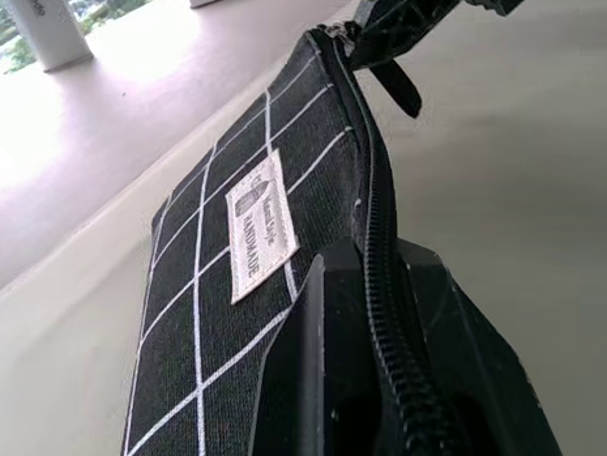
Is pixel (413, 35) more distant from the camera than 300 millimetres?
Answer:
no
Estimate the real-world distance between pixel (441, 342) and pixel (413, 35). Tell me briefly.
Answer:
Just about 160 millimetres.
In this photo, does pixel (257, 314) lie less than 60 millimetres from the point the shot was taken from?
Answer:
no
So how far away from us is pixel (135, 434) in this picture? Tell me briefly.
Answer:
About 146 millimetres.
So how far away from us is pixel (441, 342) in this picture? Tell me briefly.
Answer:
67 millimetres from the camera.
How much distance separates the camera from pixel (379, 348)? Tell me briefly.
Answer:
Roughly 65 millimetres from the viewpoint.
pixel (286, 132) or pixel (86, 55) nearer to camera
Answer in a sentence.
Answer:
Pixel (286, 132) is in front.
